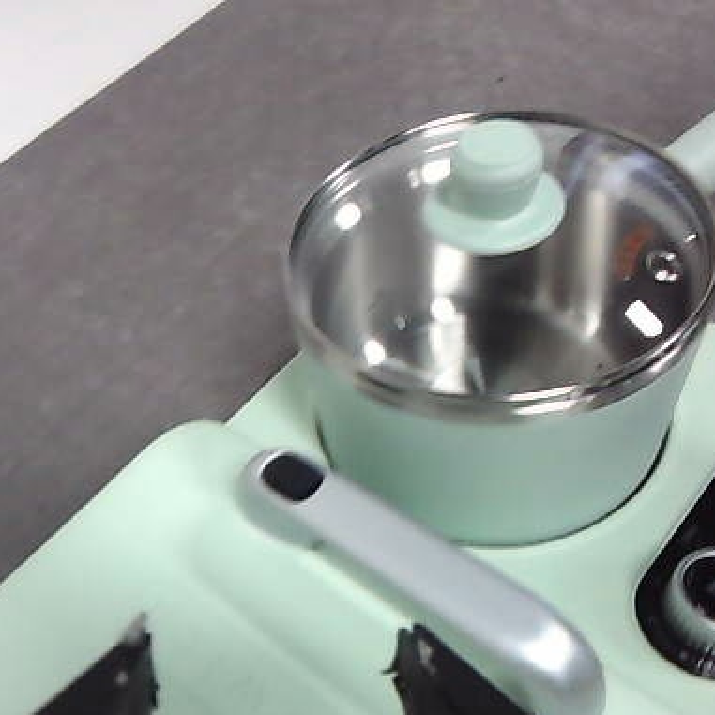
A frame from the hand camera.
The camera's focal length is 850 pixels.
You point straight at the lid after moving 84 mm to the right and 24 mm up.
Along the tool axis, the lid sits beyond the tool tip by 223 mm.
